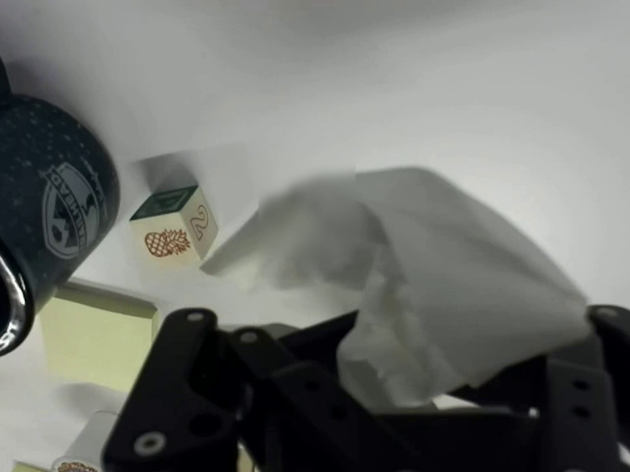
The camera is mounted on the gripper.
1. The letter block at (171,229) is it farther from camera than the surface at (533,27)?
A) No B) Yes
B
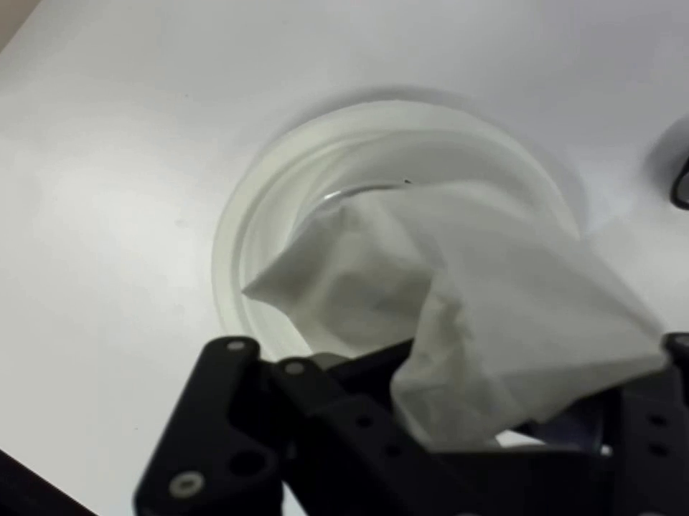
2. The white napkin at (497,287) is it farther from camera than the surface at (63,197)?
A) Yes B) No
B
